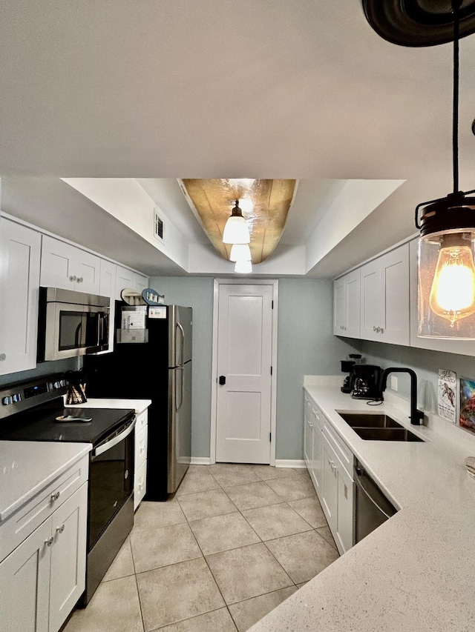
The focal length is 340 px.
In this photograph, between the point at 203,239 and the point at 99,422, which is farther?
the point at 203,239

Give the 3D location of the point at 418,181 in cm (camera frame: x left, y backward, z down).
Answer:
(-66, -125, -49)

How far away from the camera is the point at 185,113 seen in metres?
0.88

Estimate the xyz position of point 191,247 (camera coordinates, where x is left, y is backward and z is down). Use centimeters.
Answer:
(50, -374, -75)

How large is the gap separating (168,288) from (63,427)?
2.16 meters

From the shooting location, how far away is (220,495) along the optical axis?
327 centimetres

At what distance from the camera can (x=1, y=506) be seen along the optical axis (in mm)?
1274

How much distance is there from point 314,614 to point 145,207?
2125mm

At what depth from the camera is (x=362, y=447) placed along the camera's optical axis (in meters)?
1.92

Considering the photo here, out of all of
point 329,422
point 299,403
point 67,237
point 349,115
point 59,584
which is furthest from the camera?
point 299,403

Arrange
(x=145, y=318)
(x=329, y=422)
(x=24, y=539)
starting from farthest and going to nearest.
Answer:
(x=145, y=318)
(x=329, y=422)
(x=24, y=539)

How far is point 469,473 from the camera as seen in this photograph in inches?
62.2

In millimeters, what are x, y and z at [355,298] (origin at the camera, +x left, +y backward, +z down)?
(-1061, -3066, -153)

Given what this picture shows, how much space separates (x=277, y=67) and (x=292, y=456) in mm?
3943

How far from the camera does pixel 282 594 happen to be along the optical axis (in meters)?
2.04

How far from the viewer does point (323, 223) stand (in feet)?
9.06

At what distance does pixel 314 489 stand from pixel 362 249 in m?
2.40

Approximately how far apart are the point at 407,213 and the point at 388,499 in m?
1.28

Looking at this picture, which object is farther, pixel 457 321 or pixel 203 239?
pixel 203 239

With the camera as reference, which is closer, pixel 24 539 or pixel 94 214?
pixel 24 539

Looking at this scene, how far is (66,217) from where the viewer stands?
1.72m

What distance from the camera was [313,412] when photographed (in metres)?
3.35

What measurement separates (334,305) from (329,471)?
6.22 ft
